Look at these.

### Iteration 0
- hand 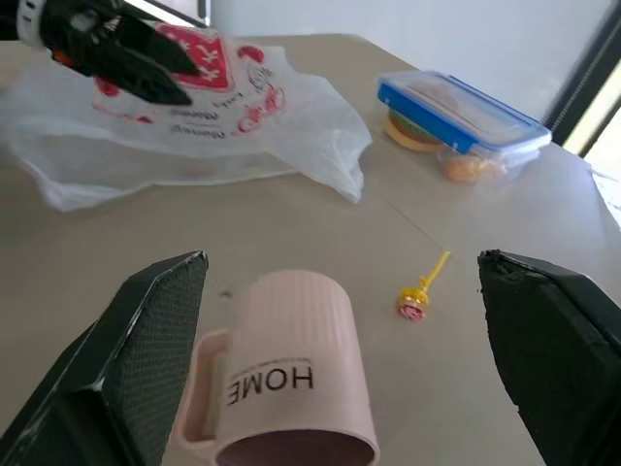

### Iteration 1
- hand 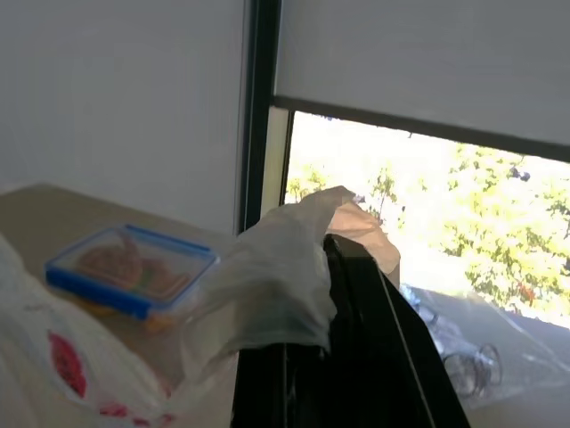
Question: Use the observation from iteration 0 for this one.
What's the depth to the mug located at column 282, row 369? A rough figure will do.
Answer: Depth: 18 centimetres.

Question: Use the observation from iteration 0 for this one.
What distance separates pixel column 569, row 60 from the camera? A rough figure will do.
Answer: It's roughly 73 centimetres from the lens.

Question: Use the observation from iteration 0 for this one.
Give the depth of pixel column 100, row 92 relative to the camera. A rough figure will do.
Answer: Depth: 36 centimetres.

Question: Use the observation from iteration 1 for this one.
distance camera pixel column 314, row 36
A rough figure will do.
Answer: Maybe 82 centimetres.

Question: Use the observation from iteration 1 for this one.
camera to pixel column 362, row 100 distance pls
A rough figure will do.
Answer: It's 83 centimetres away.

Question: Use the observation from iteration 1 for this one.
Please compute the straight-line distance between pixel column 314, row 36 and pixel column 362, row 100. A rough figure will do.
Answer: That's roughly 19 centimetres.

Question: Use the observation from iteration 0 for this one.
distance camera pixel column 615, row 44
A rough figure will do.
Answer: That's 70 centimetres.

